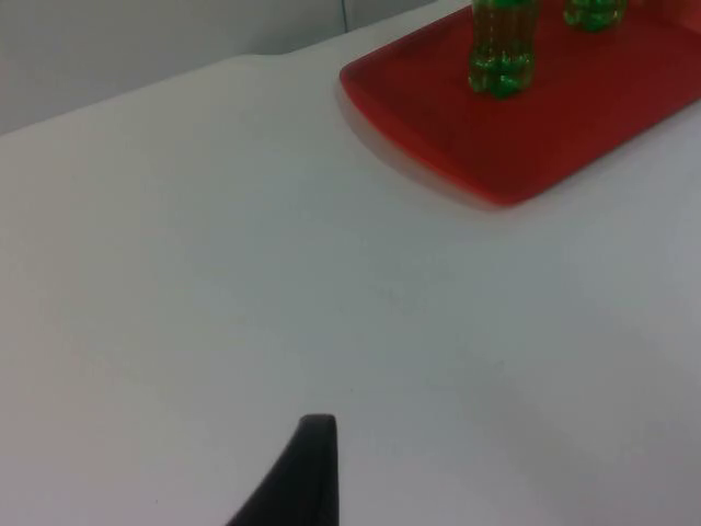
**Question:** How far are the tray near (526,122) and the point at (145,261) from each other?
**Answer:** My estimate is 14.2 inches.

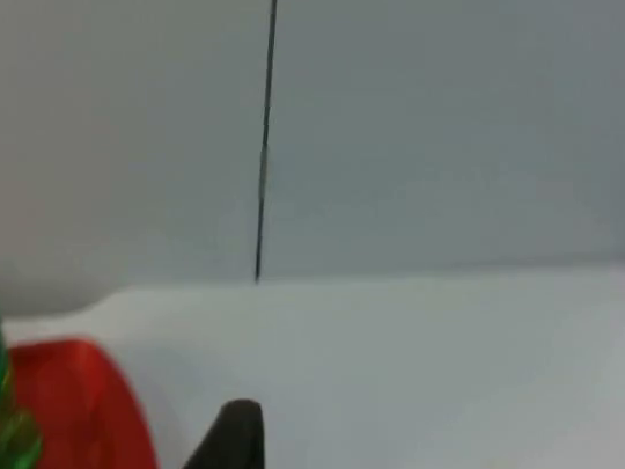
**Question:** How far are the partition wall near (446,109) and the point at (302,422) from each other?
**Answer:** My estimate is 9.8 inches.

